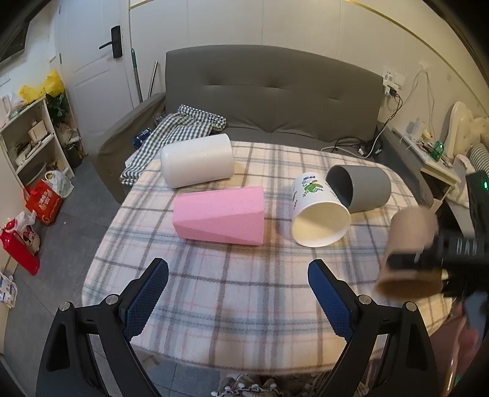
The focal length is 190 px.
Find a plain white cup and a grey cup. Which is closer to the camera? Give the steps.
Plain white cup: pixel (206, 159), depth ≈ 25.4 cm
Grey cup: pixel (362, 188), depth ≈ 21.4 cm
Comparison: 21.4 < 25.4
Closer: grey cup
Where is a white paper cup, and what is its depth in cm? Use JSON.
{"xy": [321, 219], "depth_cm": 19.7}
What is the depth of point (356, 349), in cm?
4.1
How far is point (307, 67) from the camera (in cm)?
65.6
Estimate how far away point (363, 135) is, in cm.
78.6
